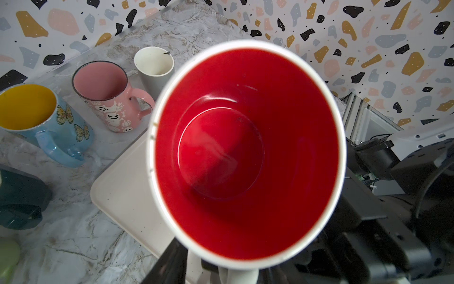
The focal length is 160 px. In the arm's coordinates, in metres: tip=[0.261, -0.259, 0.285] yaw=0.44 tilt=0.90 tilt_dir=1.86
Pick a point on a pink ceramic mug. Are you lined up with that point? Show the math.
Pink ceramic mug: at (101, 84)
Going straight down, the gripper lands at: (222, 241)
Error right in the picture ≈ -0.212 m
Error up in the picture ≈ 0.252 m
Picture right, in the arm's axes = (cos(yaw), sin(yaw)) = (cos(0.44), sin(0.44)) = (0.905, 0.426)
Picture up, in the arm's axes = (-sin(yaw), cos(yaw)) = (-0.426, 0.905)
Move = error right × picture right + error up × picture up = -0.212 × (0.905, 0.426) + 0.252 × (-0.426, 0.905) = (-0.299, 0.138) m
Target = tip + move = (0.261, -0.259) + (-0.299, 0.138) = (-0.038, -0.121) m
Length of the move = √((-0.299)² + 0.138²) = 0.329 m
Lined up (within 0.02 m)? 0.329 ≥ 0.02, so no
